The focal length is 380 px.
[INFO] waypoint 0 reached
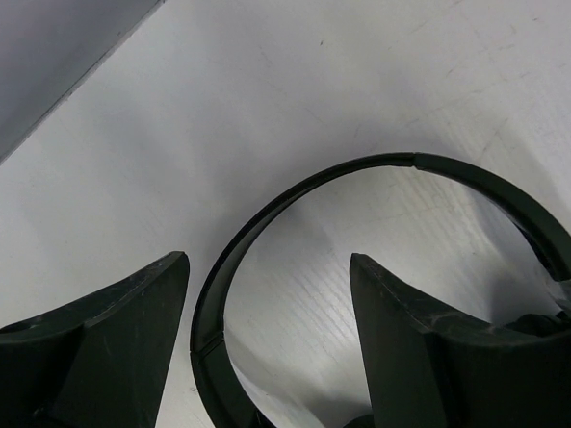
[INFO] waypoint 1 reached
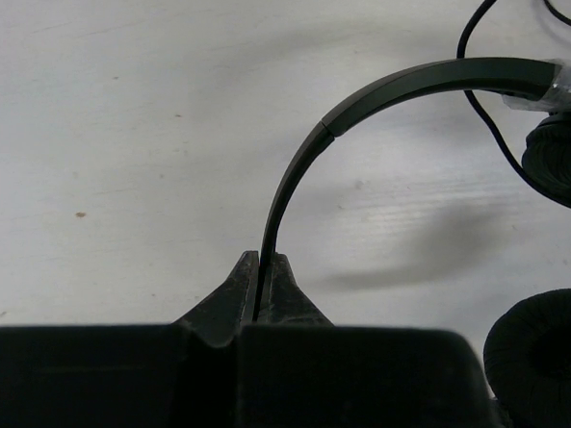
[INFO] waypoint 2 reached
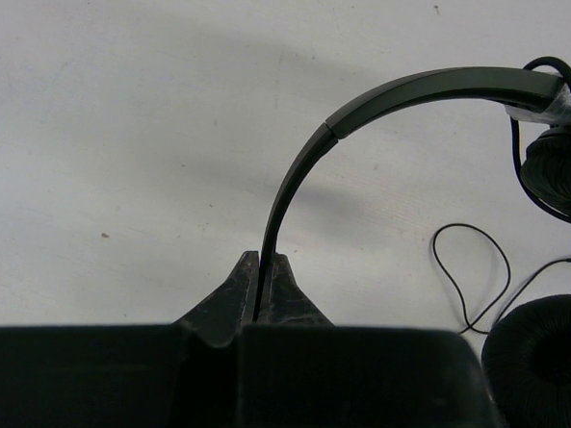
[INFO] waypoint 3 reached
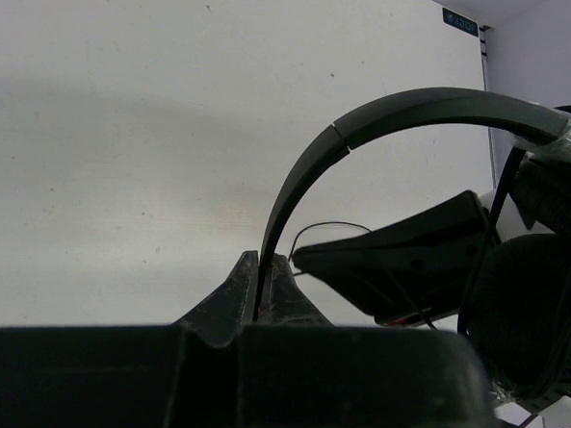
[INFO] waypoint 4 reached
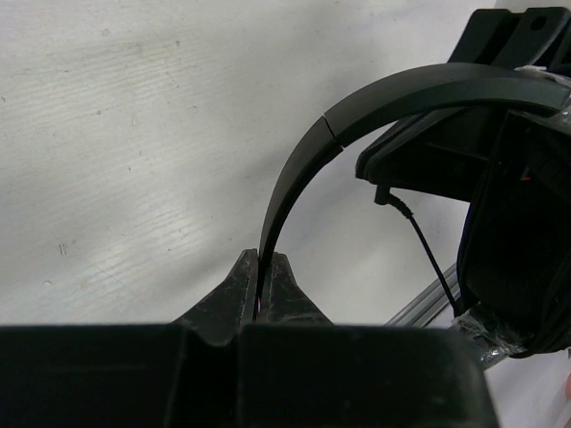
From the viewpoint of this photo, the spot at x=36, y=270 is 199 mm away.
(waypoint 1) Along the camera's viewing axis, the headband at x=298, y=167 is 116 mm out.
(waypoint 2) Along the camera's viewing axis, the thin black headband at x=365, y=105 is 107 mm out.
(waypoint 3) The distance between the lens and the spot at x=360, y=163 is 600 mm.
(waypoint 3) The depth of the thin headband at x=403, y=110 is 104 mm.
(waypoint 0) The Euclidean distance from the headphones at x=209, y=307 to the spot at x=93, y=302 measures 82 mm.
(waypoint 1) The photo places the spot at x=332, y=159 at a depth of 245 mm.
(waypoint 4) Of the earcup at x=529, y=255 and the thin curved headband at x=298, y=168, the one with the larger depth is the earcup.
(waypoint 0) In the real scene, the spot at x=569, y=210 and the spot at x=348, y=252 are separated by 92 mm, point to point.
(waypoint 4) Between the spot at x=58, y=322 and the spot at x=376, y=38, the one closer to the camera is the spot at x=58, y=322.
